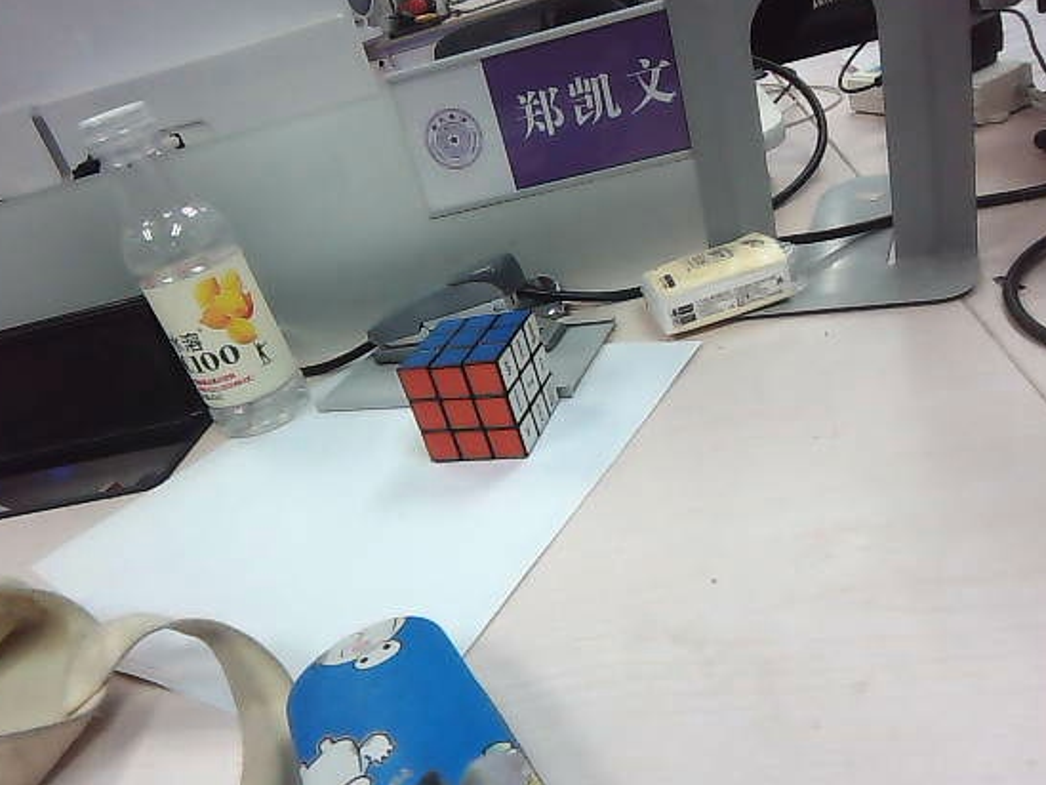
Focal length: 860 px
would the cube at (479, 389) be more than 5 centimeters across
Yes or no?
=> Yes
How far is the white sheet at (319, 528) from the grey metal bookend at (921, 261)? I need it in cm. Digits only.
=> 37.3
